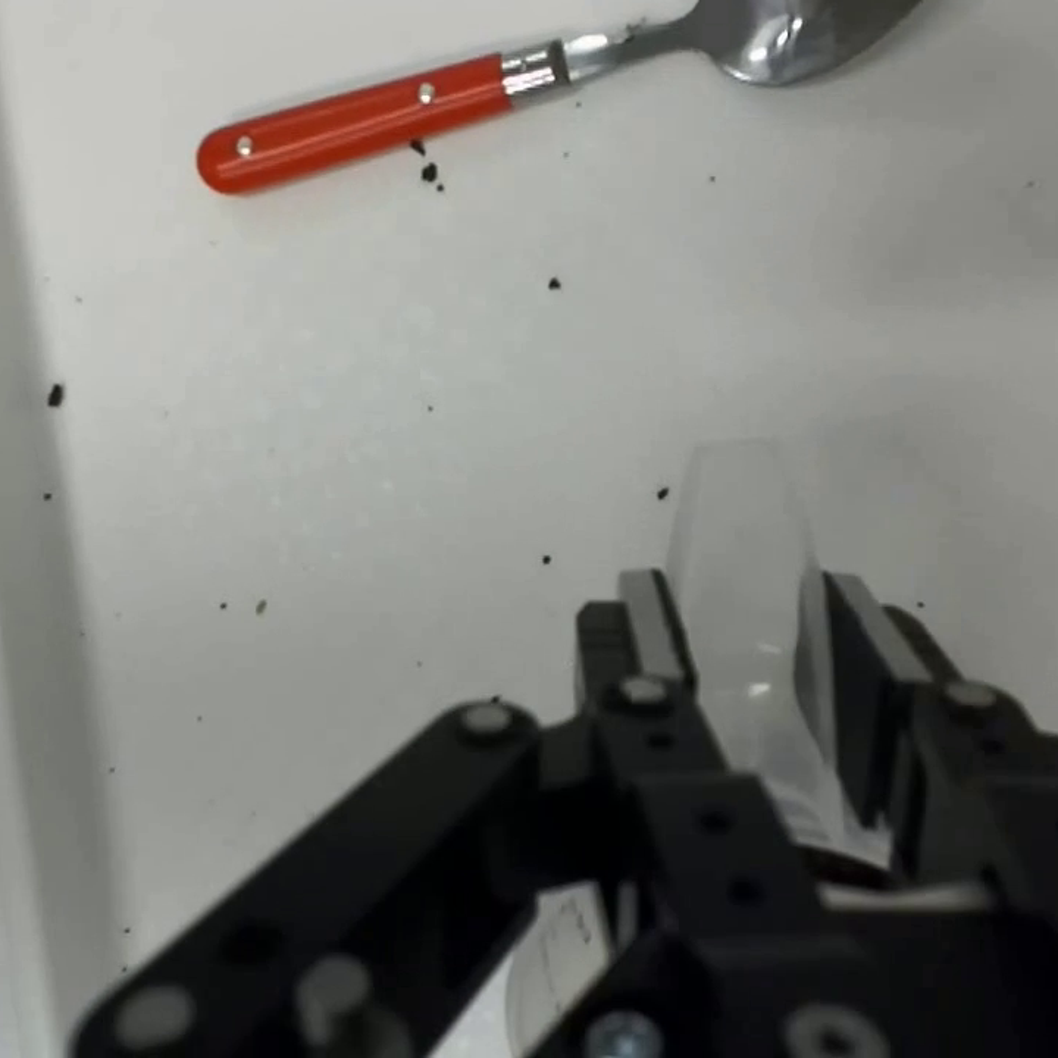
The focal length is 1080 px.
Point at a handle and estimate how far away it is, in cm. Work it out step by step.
Pixel: (299, 141)
Endpoints: (200, 170), (505, 82)
Apparent size = √((505 − 200)² + (170 − 82)²) = 317 px
Physical size ≈ 8.3 cm
Depth = focal length × physical size ÷ apparent size = 1080 × 8.3 ÷ 317 = 28.3 cm
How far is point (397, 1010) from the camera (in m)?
0.10
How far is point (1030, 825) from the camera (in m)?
0.10
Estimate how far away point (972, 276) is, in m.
0.25
